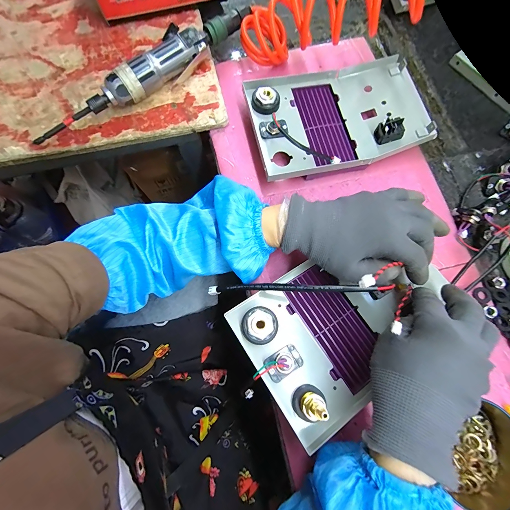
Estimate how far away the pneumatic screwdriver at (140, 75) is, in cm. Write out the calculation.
Opposite edges: (33, 142), (249, 7)
Real size parallel to the image plane: about 35.5 cm
Apparent size = sqrt((249 - 33)^2 + (142 - 7)^2) = 255 px
Focal length: about 250 px
Depth = focal length * real size / apparent size = 250 * 35.5 / 255 = 34.8 cm
